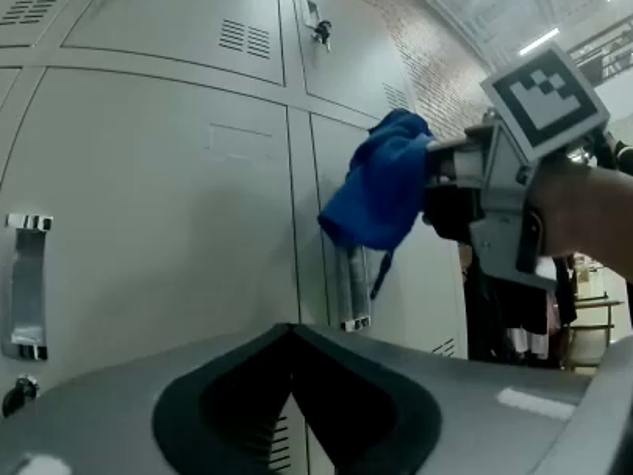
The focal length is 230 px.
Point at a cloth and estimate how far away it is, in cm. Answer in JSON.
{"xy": [375, 208], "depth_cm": 18.2}
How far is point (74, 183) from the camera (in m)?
0.146
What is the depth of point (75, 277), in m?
0.133
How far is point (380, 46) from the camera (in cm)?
44.8
